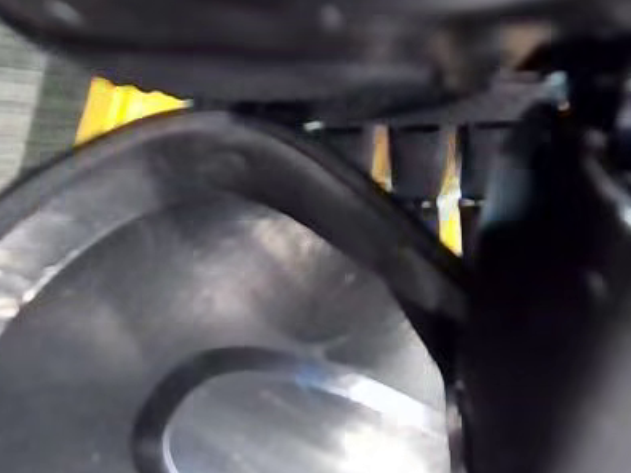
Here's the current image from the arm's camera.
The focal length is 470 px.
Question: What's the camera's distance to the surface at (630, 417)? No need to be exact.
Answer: 0.05 metres

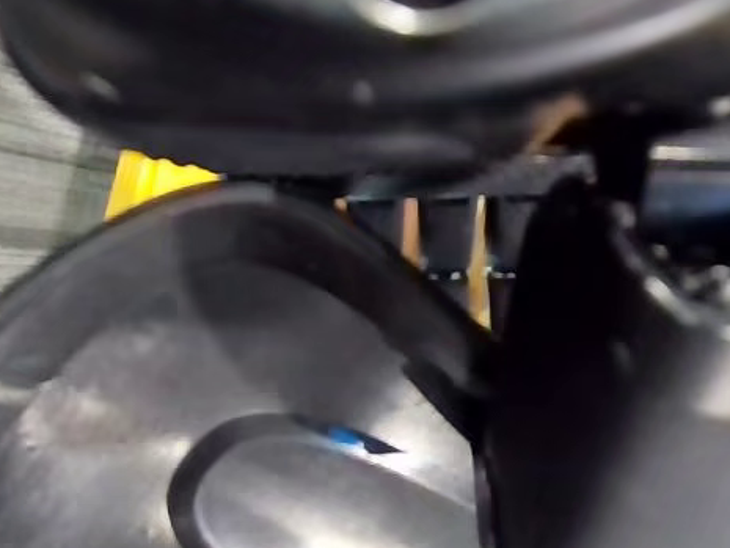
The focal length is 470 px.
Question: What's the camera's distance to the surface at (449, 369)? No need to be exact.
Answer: 0.08 metres

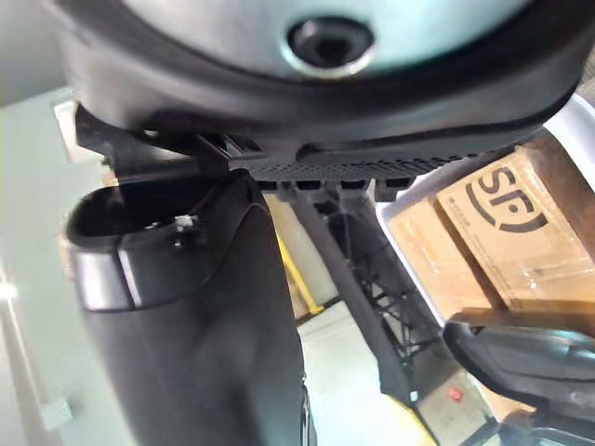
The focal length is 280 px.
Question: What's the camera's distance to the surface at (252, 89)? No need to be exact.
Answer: 0.05 metres

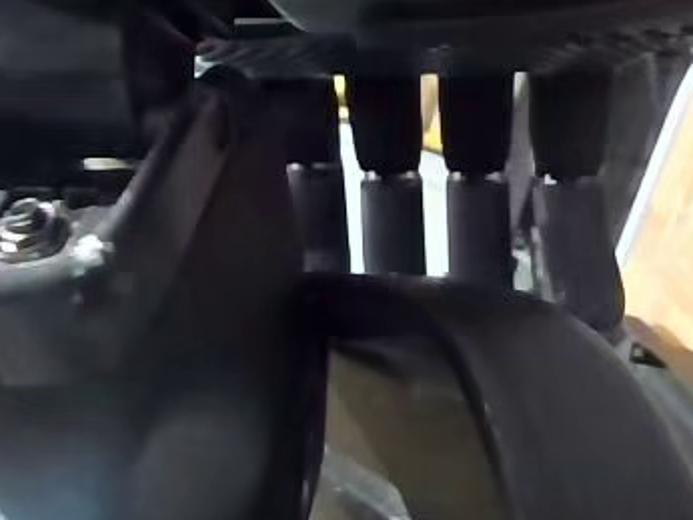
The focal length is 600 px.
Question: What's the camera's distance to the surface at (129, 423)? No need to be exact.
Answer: 0.06 metres

